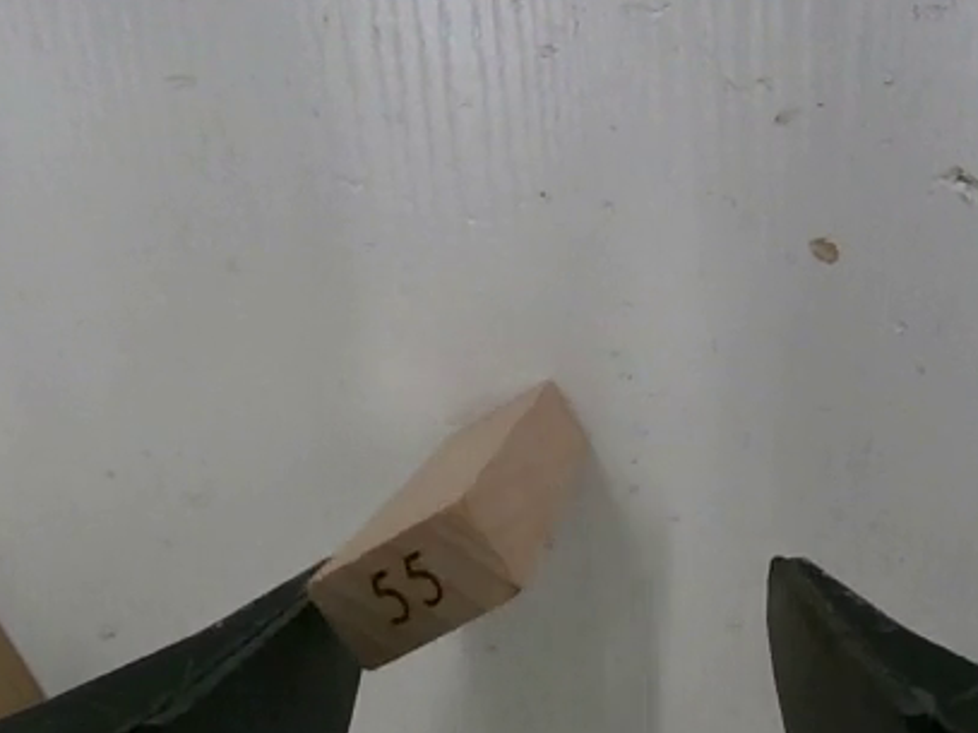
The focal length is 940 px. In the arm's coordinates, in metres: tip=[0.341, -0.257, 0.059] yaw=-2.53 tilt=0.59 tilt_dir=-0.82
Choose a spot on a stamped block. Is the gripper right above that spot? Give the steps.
Stamped block: pixel (452, 532)
Spot straight below the gripper: (587, 492)
Offset right in the picture ≈ -0.010 m
Offset up in the picture ≈ 0.019 m (measured parallel to the ground, though from here the point appears below the landing spot)
Picture right, in the arm's axes = (cos(yaw), sin(yaw)) = (cos(-2.53), sin(-2.53)) = (-0.819, -0.574)
Picture up, in the arm's axes = (-sin(yaw), cos(yaw)) = (0.574, -0.819)
Move = offset right × picture right + offset up × picture up = -0.010 × (-0.819, -0.574) + 0.019 × (0.574, -0.819) = (0.019, -0.010) m
New position = tip + move = (0.341, -0.257) + (0.019, -0.010) = (0.360, -0.267) m
Distance to move = √(0.019² + (-0.010)²) = 0.021 m
Lined up (within 0.02 m)? 0.021 ≥ 0.02, so no
